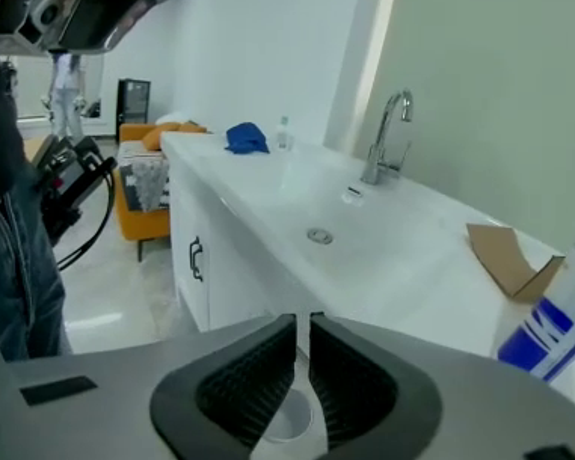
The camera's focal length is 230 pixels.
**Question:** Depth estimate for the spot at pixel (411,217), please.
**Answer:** 467 millimeters

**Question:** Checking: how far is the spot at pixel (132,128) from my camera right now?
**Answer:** 1975 millimeters

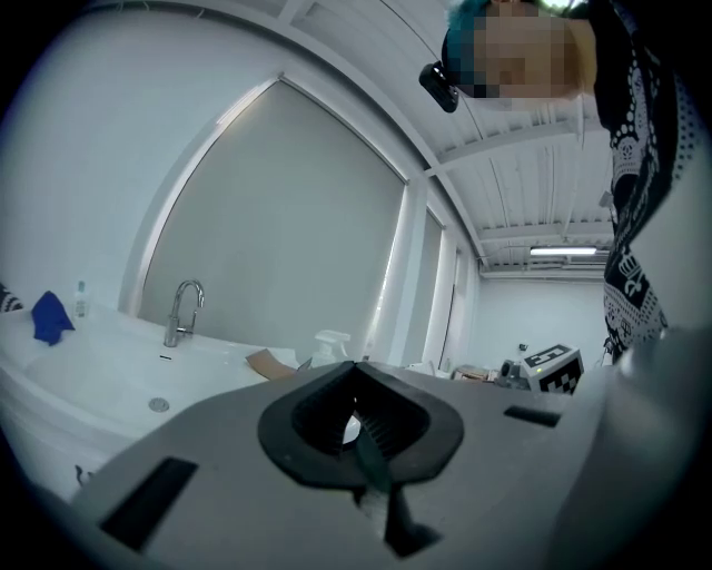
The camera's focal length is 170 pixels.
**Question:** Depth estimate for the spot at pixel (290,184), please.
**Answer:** 917 millimeters

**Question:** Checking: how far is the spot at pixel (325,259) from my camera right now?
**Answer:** 1102 millimeters

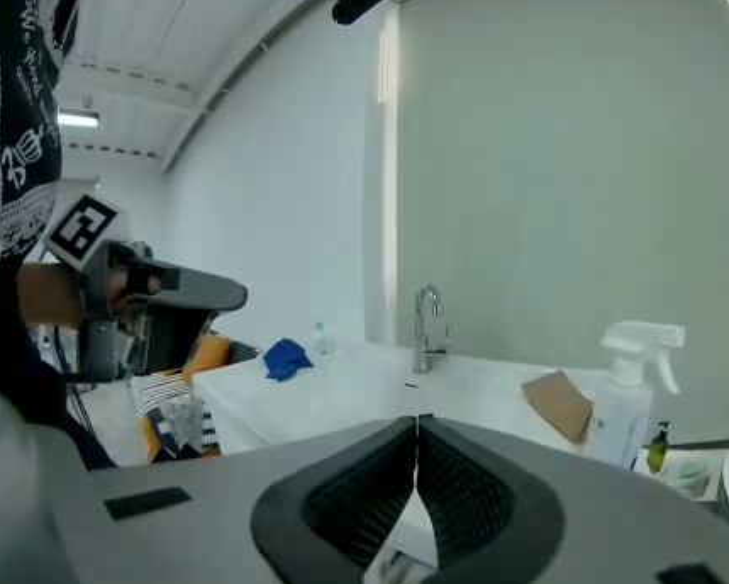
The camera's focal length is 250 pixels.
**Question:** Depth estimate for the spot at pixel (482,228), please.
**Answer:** 784 millimeters

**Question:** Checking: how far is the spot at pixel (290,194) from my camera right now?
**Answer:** 1181 millimeters

